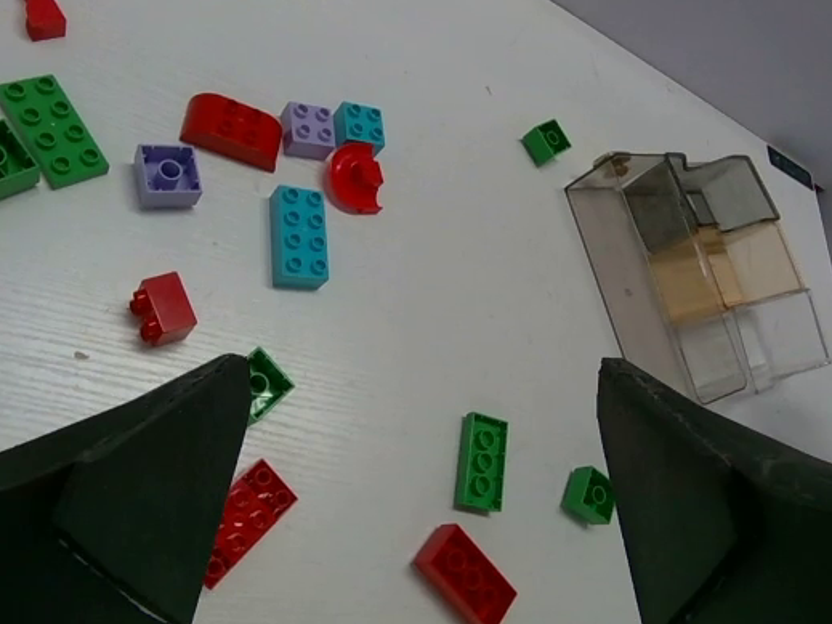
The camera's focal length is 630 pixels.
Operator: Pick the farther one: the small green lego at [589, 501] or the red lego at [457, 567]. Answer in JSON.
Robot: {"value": "small green lego"}
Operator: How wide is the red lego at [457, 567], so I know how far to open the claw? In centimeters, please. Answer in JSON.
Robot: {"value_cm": 3.6}
